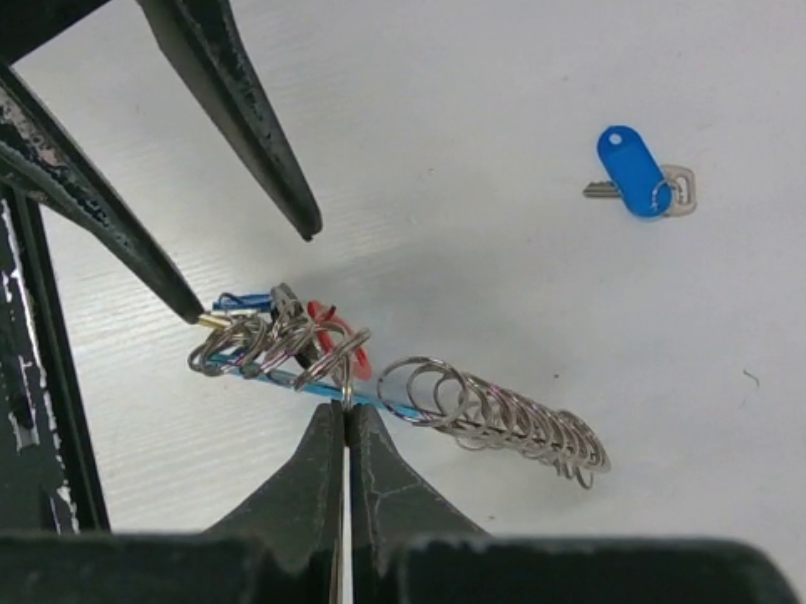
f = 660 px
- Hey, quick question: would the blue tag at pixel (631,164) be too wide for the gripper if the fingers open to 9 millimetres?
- yes
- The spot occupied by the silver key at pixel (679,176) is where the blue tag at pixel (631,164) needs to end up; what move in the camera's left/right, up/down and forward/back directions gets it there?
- right: 24 millimetres, down: 5 millimetres, forward: 2 millimetres
